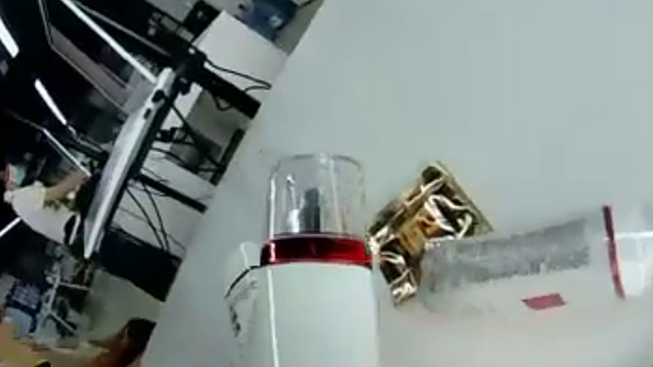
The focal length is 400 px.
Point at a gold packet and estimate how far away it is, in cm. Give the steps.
Location: (435, 210)
Edge pixels: (380, 263), (464, 193)
Apparent size = sqrt((464 - 380)^2 + (263 - 193)^2) = 109 px
True size: about 6.0 cm
Depth = focal length * true size / apparent size = 400 * 6.0 / 109 = 22.0 cm
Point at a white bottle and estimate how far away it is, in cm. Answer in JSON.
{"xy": [601, 257], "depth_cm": 10.1}
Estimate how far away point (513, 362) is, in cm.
13.7
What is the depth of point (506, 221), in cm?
16.7
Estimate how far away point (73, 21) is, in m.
0.402
